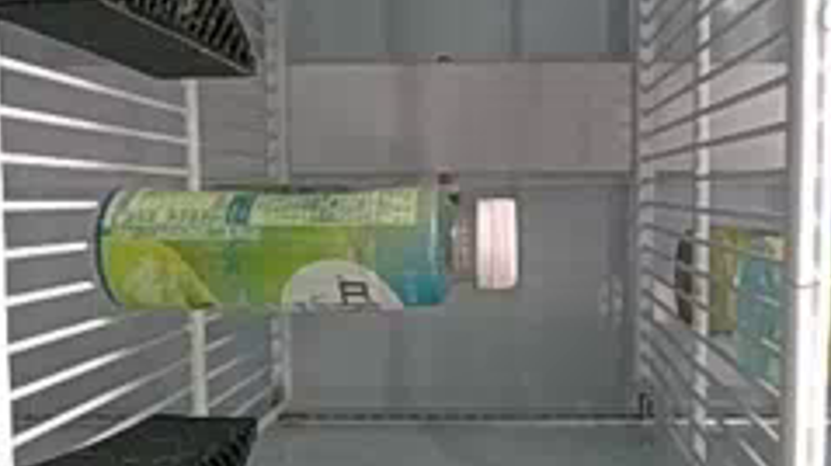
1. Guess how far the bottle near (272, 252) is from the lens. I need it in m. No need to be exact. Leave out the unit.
0.32
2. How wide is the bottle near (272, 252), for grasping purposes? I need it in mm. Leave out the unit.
52
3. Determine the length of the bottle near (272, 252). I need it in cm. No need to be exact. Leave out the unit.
18
